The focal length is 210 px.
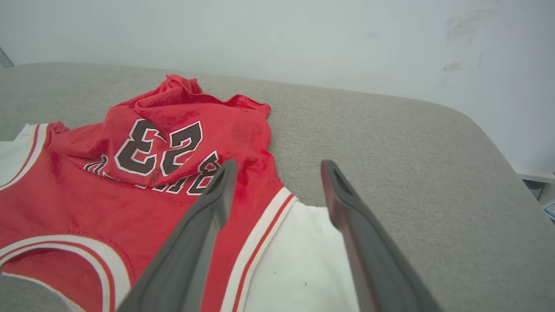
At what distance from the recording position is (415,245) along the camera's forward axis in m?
0.204

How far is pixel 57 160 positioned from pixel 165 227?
177 mm

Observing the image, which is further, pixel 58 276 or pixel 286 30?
pixel 286 30

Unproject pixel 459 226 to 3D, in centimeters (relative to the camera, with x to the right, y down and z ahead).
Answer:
(19.6, 7.8, 22.0)

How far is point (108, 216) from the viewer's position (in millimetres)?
206

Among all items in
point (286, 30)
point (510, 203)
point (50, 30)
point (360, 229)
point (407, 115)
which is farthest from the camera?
point (50, 30)

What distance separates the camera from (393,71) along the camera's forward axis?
1.741 ft

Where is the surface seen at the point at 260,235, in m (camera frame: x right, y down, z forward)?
(-0.015, 0.076, 0.196)

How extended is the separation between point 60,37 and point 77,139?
27.46 inches

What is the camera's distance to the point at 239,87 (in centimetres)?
40.5

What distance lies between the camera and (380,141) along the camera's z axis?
305mm

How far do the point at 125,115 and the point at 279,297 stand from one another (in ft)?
0.876

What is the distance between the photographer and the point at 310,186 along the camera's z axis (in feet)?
0.795

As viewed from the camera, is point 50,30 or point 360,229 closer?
point 360,229

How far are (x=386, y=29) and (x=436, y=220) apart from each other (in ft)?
1.446

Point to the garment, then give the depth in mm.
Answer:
(86, 195), 220 mm

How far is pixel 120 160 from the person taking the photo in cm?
22.8

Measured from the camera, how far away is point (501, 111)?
1.773 feet
